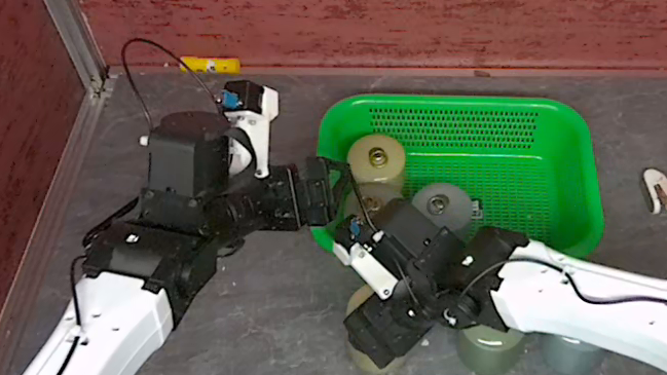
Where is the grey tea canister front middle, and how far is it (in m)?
(455, 207), 0.953 m
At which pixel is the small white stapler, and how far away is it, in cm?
(655, 181), 107.3 cm
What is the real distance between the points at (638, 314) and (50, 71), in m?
0.976
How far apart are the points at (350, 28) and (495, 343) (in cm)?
57.6
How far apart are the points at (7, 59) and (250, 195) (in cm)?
54.7
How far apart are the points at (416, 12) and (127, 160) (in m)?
0.496
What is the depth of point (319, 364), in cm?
92.2
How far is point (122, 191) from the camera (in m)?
1.083
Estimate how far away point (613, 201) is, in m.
1.083
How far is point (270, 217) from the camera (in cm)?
71.1
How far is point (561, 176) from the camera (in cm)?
109.5
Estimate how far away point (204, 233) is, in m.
0.607
